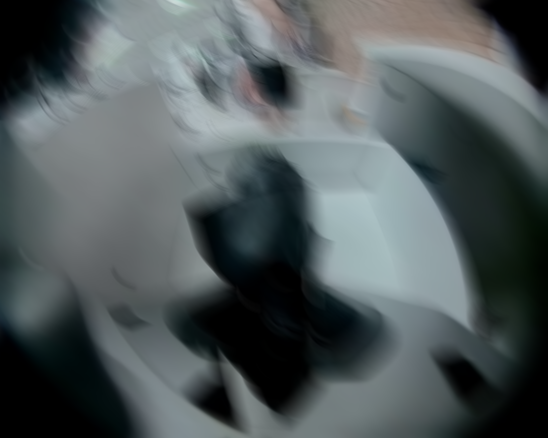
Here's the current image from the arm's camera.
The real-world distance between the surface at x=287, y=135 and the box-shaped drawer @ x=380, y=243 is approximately 18.5 cm.
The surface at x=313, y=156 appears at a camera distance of 16.6 cm.
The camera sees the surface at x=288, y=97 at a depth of 75.0 cm.
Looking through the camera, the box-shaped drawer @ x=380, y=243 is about 14.8 cm away.
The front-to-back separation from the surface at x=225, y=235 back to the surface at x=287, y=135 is 5.7 cm.
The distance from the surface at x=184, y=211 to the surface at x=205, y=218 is 11.1 cm.
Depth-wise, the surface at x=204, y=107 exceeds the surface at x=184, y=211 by 237.2 cm.
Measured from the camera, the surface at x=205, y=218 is 8.4 cm away.
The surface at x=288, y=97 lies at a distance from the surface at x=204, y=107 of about 331.7 cm.
